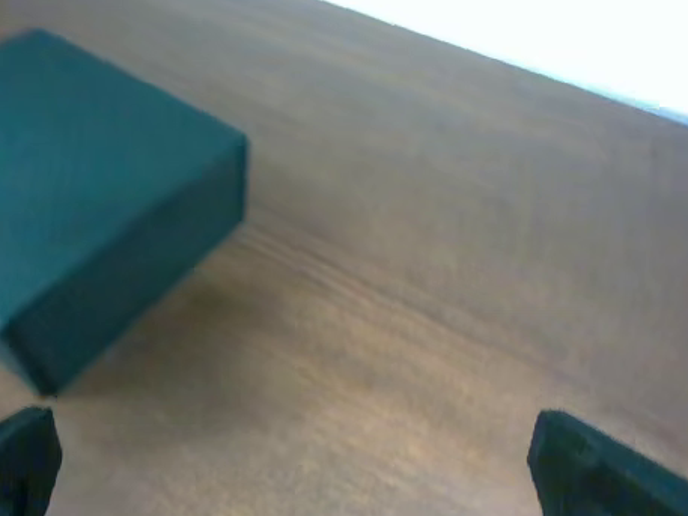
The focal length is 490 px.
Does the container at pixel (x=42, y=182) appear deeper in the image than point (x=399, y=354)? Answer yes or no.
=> no
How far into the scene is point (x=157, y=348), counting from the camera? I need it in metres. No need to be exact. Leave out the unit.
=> 0.29
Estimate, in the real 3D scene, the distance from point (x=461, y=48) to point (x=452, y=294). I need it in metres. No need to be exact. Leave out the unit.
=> 0.38
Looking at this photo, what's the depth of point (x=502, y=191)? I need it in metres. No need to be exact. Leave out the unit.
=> 0.45
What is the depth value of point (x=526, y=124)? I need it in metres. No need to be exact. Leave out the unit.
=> 0.52
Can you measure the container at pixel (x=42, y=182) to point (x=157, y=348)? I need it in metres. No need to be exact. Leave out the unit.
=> 0.12
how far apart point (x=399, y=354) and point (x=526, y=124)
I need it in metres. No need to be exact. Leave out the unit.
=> 0.32
